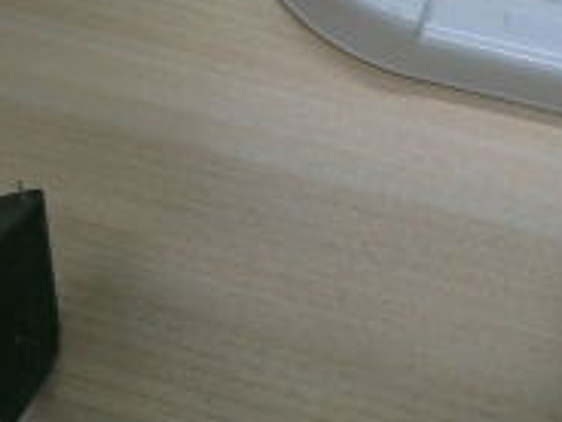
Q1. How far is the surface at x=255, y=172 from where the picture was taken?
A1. 11.1 cm.

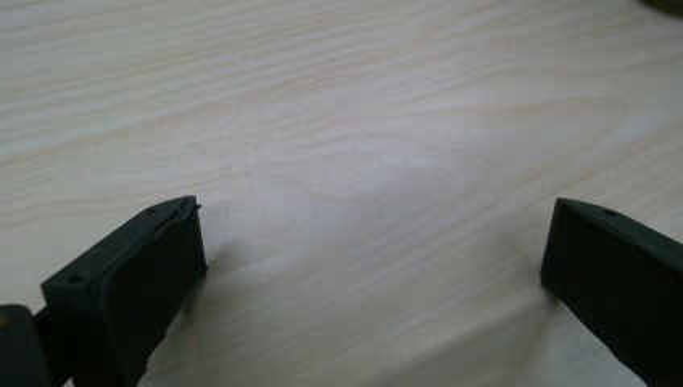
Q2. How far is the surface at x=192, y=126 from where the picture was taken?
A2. 11.9 cm.

